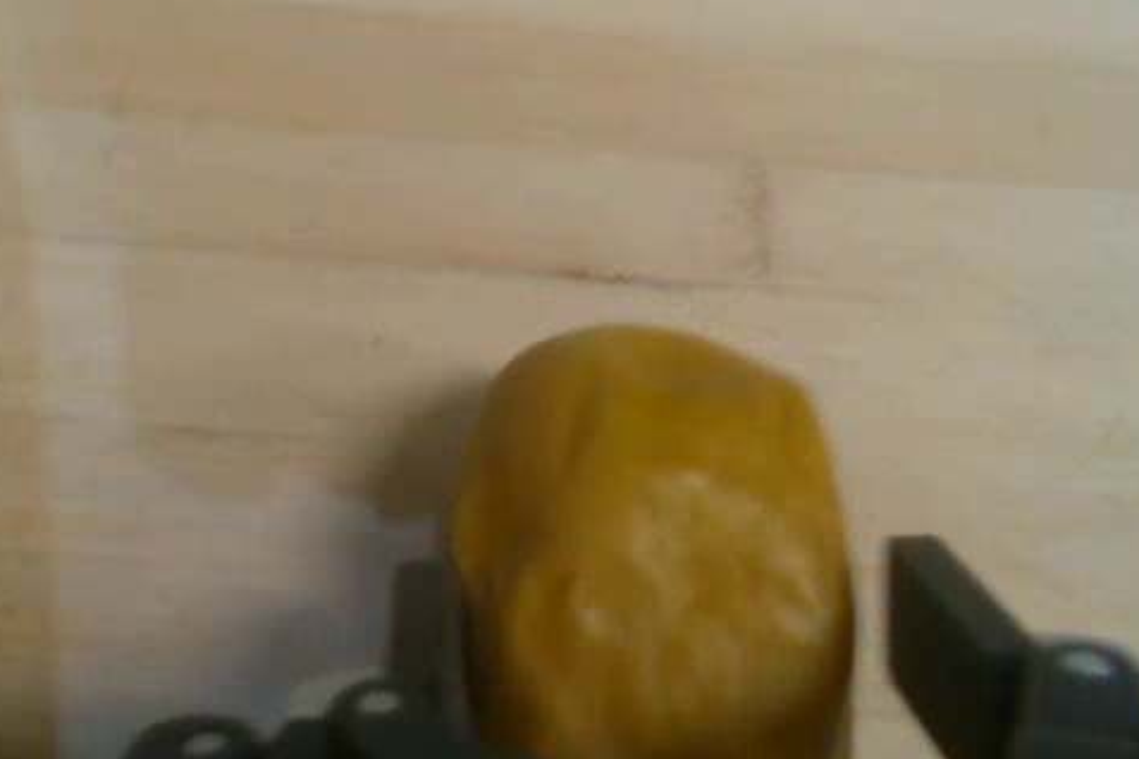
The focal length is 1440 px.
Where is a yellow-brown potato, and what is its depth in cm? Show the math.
Pixel: (650, 557)
Edges: (465, 589), (849, 581)
Size in pixels = sqrt((849 - 465)^2 + (589 - 581)^2) = 384 px
Actual size ≈ 4.6 cm
Depth = focal length * actual size / size in pixels = 1440 * 4.6 / 384 = 17.2 cm
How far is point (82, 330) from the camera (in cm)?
24.6
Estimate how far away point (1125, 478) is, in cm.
25.5
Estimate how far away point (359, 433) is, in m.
0.24
